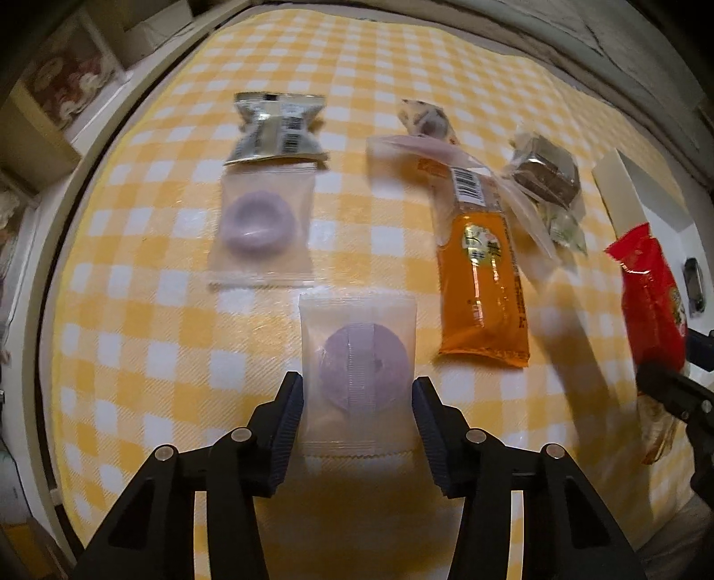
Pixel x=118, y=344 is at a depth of 12.9 centimeters.
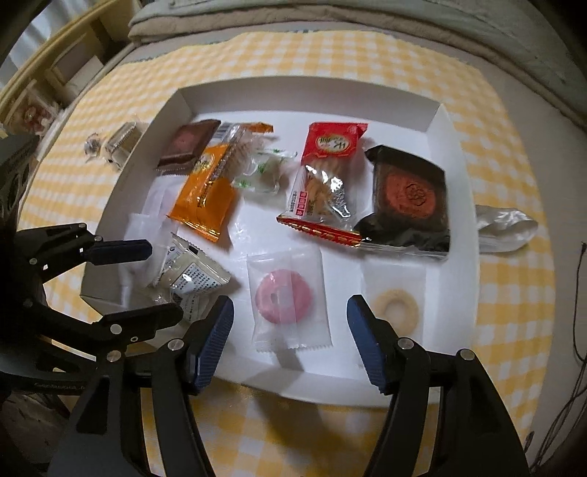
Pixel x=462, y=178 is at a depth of 14.3 centimeters.
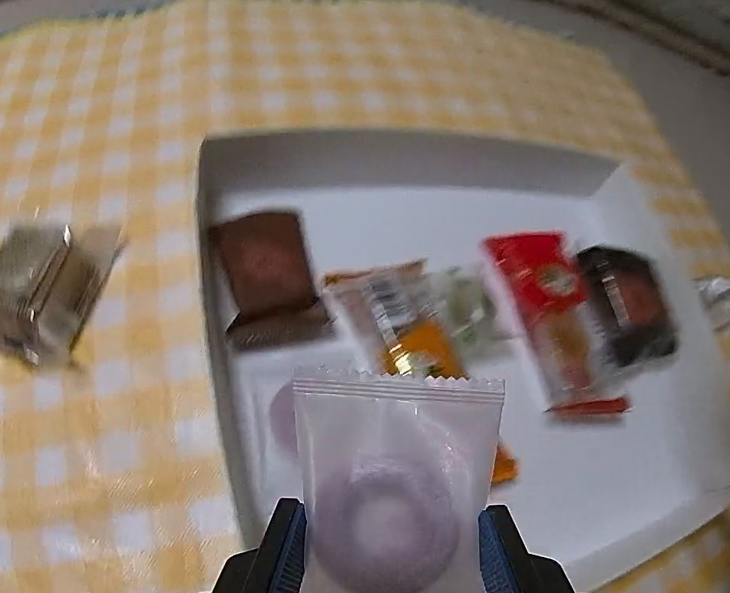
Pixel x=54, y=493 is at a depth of 17.6 centimeters.
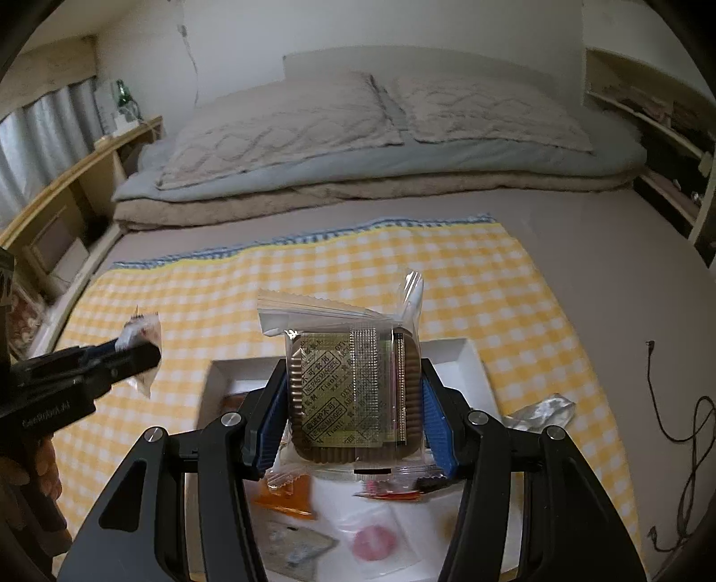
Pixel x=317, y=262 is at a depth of 47.1 centimeters.
